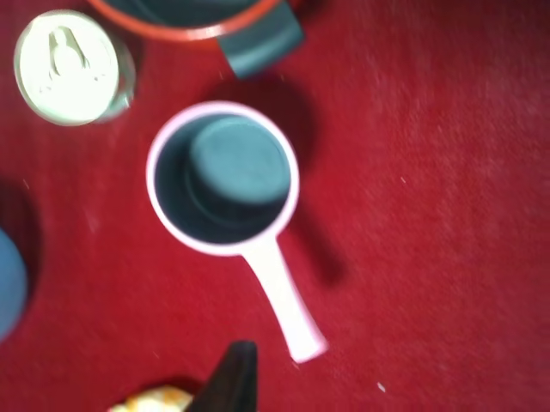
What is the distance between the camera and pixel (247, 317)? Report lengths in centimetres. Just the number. 35.7
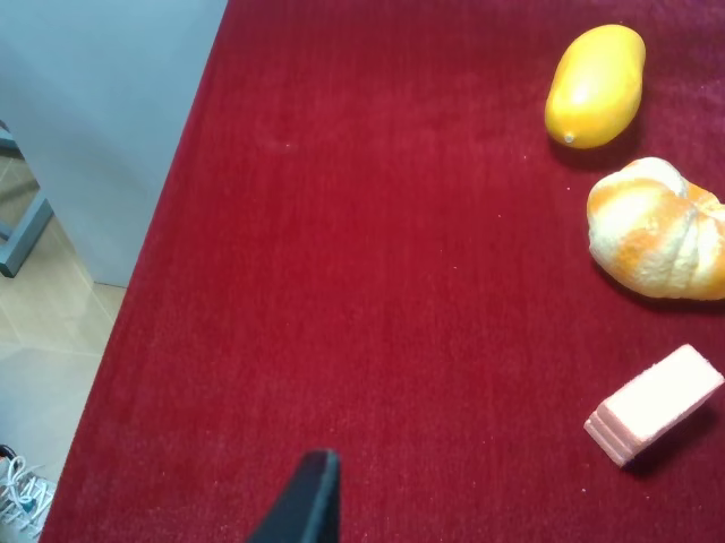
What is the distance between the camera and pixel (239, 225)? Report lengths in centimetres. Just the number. 43.1
